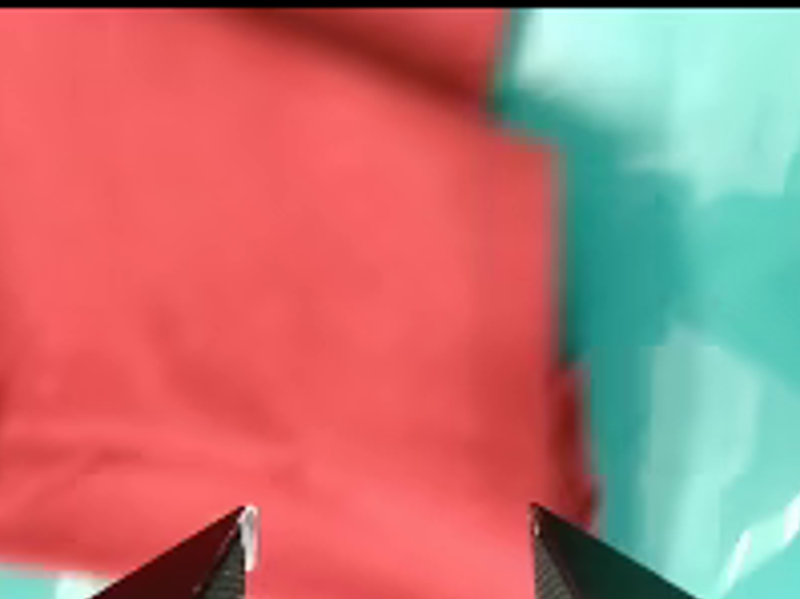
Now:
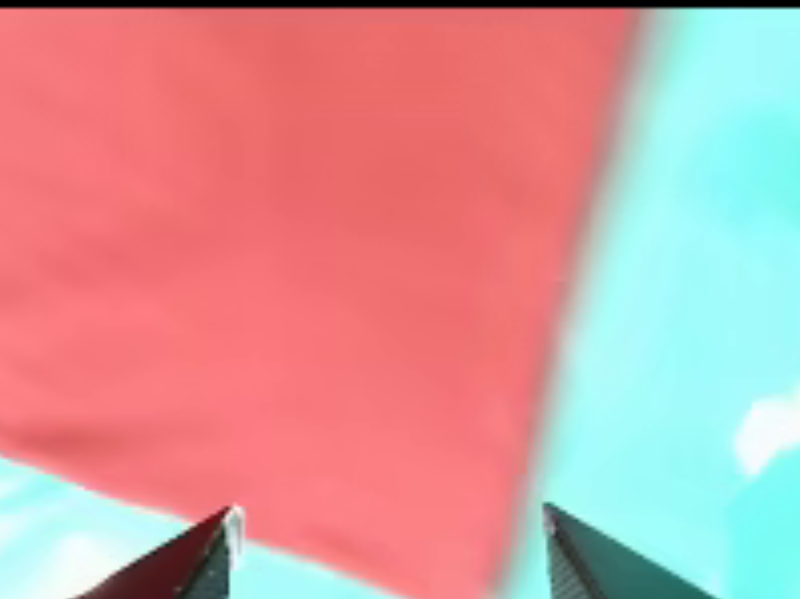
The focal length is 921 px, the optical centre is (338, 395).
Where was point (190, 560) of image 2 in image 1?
on the gripper
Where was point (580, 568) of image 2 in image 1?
on the gripper
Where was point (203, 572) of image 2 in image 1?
on the gripper
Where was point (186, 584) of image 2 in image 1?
on the gripper
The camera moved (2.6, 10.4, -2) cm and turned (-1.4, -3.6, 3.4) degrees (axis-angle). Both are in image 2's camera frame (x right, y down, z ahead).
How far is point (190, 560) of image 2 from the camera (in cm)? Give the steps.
Same point in image 1: it moves with the camera, so can't triangulate
Estimated depth ≈ 13.9 cm
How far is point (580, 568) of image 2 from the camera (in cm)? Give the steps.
Same point in image 1: it moves with the camera, so can't triangulate
Estimated depth ≈ 15.4 cm
